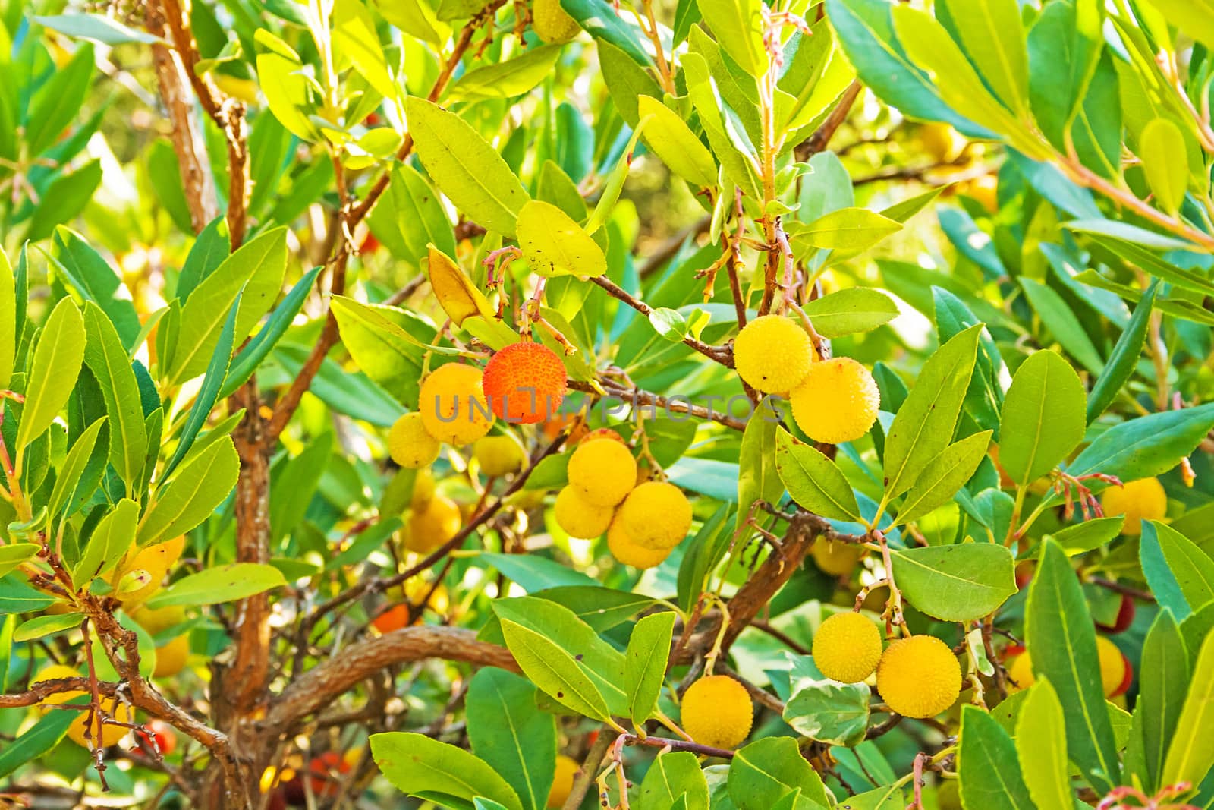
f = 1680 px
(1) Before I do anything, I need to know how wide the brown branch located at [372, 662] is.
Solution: Around 0.9 centimeters.
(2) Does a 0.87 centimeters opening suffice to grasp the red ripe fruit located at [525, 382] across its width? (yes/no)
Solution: No.
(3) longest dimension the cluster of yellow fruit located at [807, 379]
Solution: Around 3.9 centimeters.
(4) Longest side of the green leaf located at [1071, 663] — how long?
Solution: Around 5.2 centimeters.
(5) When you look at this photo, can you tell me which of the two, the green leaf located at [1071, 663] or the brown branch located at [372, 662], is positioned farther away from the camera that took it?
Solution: The brown branch.
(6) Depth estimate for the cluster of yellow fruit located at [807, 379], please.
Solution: Around 41.2 centimeters.
